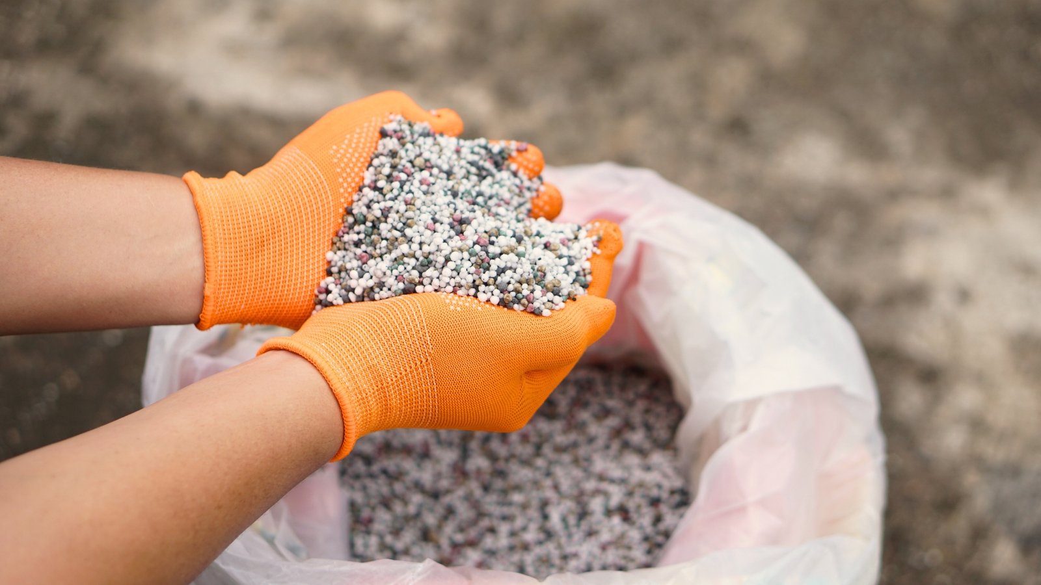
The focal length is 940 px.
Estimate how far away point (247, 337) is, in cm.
55.4
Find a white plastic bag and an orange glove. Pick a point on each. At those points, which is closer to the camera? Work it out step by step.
White plastic bag: pixel (716, 361), depth ~ 51.6 cm
Orange glove: pixel (300, 210), depth ~ 44.5 cm
Comparison: 44.5 < 51.6
Closer to the camera: orange glove
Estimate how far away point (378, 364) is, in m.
0.40
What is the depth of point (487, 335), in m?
0.42
